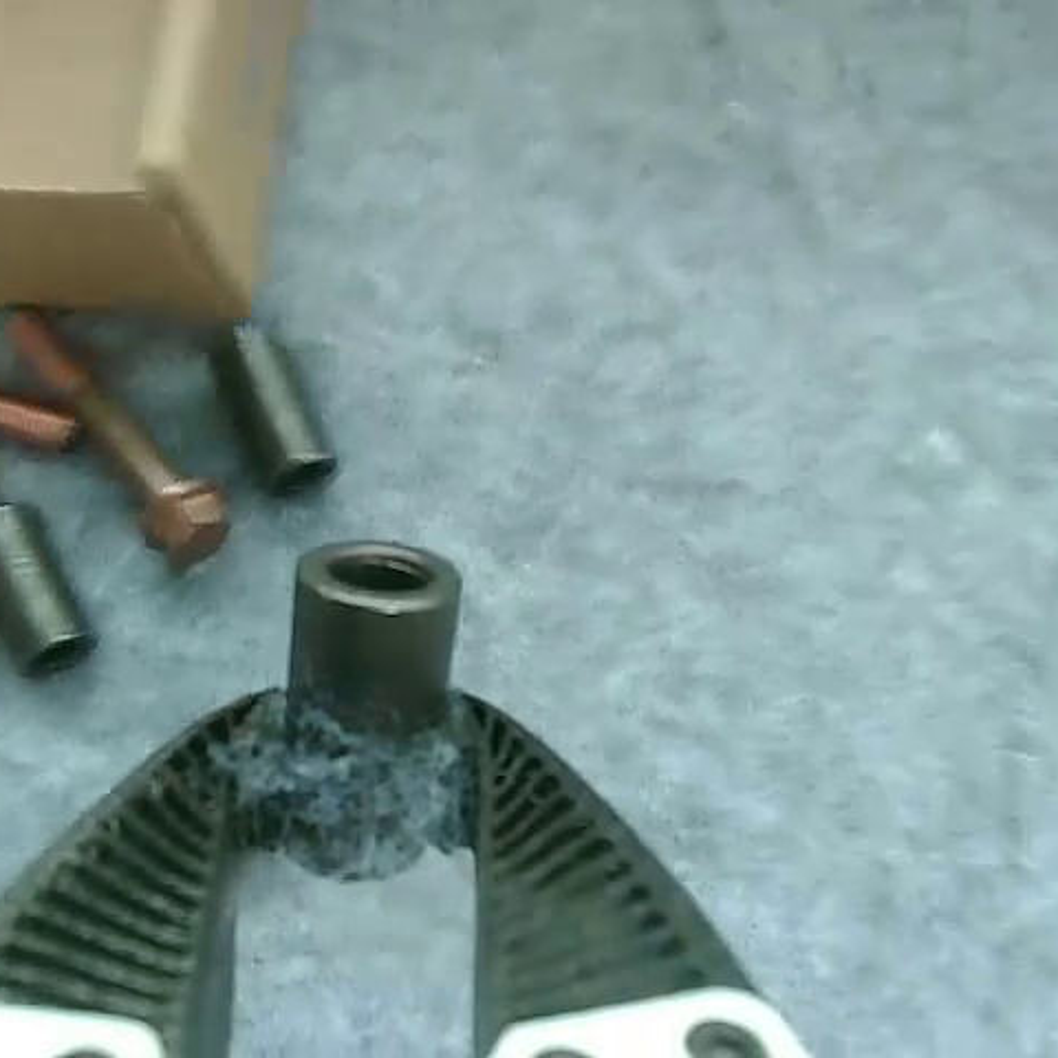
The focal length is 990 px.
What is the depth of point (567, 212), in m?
0.229
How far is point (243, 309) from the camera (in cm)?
22.9
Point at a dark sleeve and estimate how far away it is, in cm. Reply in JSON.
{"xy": [378, 627], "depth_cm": 10.2}
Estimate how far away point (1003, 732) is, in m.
0.192
